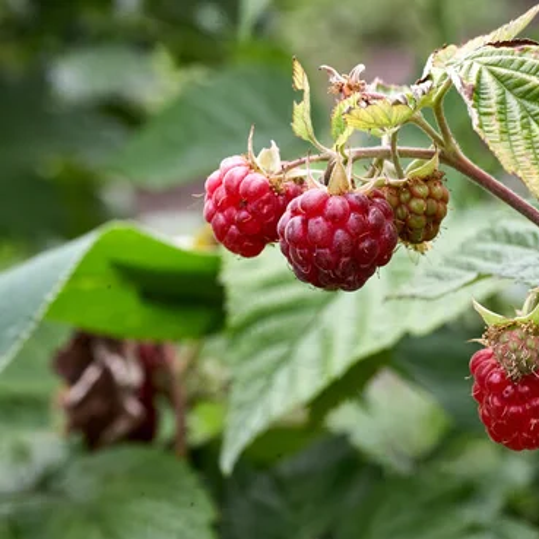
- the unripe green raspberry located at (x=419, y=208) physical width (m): 0.010
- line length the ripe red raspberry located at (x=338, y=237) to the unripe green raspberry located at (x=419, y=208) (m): 0.016
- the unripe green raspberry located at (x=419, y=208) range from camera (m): 0.265
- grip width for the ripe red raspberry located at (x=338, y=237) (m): 0.018
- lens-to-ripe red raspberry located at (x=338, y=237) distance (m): 0.257
